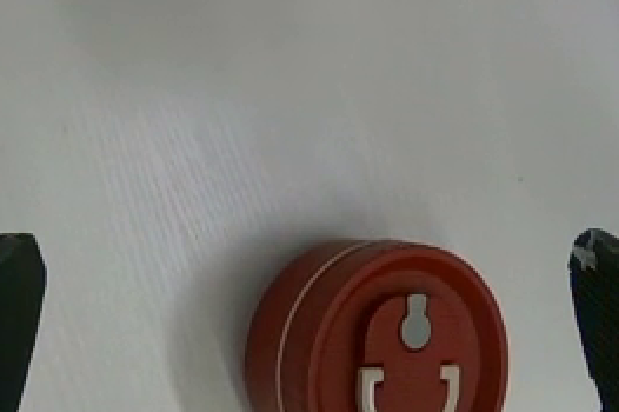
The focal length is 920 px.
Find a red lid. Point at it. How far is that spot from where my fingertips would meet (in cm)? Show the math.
Where the fingertips would meet: at (297, 256), depth ≈ 14.9 cm
Red lid: at (377, 359), depth ≈ 40.3 cm
Ahead = object depth − fingertip depth = 40.3 − 14.9 = 25.4 cm
Right of the fingertips ≈ 3.7 cm
Down from the fingertips ≈ 7.8 cm
Total distance = √(ahead² + right² + down²) = √(25.4² + 3.7² + 7.8²) = 26.8 cm
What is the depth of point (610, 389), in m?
0.131
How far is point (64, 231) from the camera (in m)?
0.393
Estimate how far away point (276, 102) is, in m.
0.451
